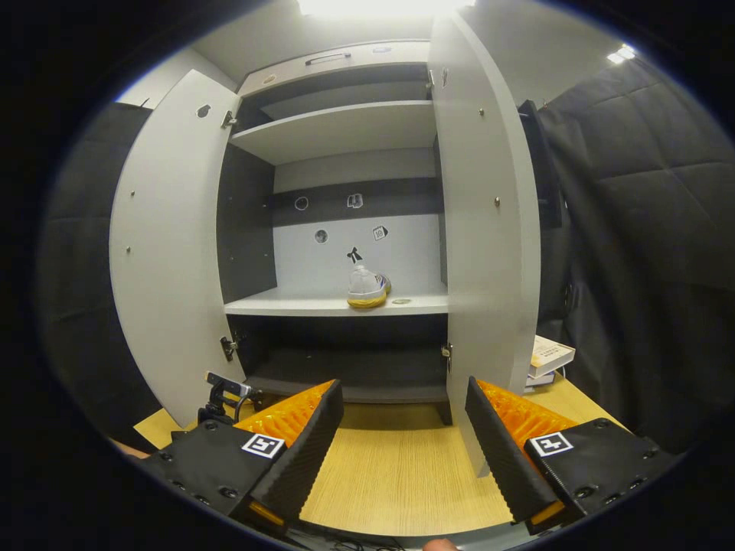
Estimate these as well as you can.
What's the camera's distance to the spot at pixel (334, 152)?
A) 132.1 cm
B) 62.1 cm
B
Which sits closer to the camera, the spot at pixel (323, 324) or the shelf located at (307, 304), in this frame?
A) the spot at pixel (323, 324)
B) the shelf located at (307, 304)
B
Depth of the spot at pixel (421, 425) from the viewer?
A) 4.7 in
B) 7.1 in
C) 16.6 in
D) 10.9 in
C
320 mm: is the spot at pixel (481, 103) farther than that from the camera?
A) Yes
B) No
B
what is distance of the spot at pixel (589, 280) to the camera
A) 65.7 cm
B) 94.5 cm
A
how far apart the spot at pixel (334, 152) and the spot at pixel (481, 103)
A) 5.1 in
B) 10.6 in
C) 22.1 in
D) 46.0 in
C
